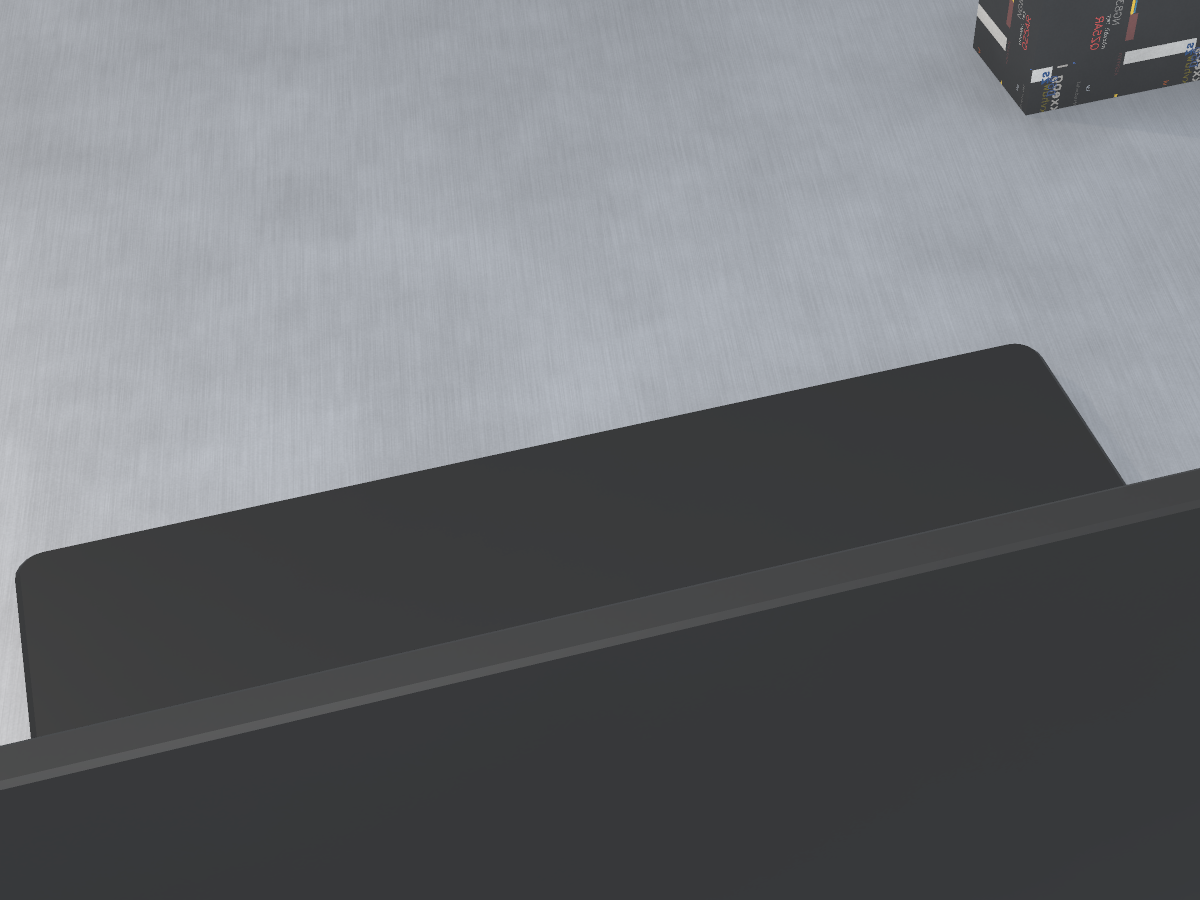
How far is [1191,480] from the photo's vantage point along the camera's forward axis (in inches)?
13.47

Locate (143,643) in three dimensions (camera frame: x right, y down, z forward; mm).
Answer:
(-136, 58, 592)

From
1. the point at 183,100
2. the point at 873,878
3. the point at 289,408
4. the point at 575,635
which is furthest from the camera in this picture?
the point at 183,100

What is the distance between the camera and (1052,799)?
410 mm

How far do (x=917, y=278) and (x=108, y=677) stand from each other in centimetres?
32.1

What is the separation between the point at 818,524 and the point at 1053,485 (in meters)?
0.077

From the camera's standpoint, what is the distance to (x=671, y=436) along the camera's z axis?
0.649m

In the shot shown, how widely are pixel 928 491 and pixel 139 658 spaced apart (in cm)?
24.9

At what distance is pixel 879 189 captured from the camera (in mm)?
758

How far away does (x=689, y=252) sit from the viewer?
0.734m

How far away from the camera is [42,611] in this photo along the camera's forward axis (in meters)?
0.602

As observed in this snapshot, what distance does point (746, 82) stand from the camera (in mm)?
810

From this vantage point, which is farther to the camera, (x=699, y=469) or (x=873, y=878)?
(x=699, y=469)

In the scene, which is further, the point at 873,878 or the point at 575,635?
the point at 873,878

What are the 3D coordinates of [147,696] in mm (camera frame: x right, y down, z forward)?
(-132, 72, 578)

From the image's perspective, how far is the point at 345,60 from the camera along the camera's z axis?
0.827 m

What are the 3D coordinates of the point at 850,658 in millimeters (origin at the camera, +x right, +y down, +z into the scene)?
(43, 36, 345)

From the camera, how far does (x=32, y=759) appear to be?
30.6cm

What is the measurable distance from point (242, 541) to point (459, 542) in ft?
0.223

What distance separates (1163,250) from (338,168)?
0.314m

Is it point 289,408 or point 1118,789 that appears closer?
point 1118,789

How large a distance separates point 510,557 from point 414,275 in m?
0.156

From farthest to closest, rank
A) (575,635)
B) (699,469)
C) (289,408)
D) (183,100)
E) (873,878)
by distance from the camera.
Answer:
(183,100)
(289,408)
(699,469)
(873,878)
(575,635)
